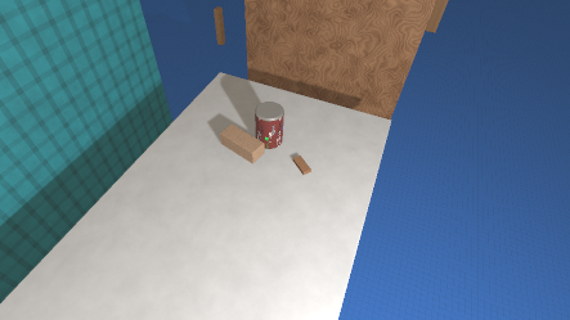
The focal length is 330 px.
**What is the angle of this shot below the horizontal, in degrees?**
49

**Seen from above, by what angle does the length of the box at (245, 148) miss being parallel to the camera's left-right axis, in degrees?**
37

